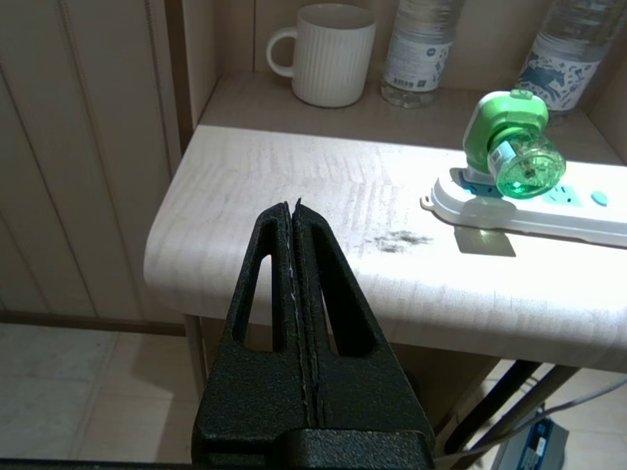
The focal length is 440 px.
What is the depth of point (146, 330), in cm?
116.8
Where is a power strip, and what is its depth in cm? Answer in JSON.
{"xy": [583, 212], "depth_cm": 35.0}
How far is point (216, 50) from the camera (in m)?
0.582
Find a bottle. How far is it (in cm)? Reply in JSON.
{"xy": [422, 64], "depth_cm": 48.9}
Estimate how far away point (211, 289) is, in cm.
36.0
